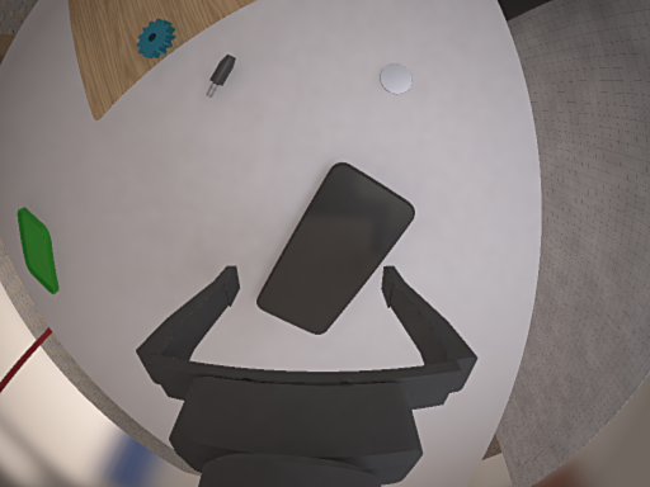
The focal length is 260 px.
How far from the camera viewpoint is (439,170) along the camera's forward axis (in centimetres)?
17.4

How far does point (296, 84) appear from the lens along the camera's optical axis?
15.4 centimetres

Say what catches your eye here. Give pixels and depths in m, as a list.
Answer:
- gear [161,41]: 0.127 m
- phone [334,249]: 0.195 m
- coin [395,79]: 0.147 m
- plug [221,74]: 0.142 m
- tray [37,250]: 0.227 m

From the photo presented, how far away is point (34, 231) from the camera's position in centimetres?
21.3

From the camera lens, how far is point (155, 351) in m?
0.09

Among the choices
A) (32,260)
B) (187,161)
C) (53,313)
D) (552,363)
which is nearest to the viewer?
(187,161)

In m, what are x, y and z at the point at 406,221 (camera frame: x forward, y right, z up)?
(0.183, 0.059, 0.016)

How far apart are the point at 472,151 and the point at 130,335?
437 mm

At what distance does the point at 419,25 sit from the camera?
130 mm

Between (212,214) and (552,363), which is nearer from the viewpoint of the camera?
(212,214)

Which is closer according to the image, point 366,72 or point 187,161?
point 366,72

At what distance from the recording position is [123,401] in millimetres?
389

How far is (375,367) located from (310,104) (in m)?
0.26

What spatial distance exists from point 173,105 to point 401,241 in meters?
0.21

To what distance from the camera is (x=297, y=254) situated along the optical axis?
0.651 feet

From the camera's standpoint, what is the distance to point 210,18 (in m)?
0.13

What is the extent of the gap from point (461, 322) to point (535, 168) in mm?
164

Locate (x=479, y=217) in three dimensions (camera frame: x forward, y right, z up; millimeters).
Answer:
(187, 125, 21)
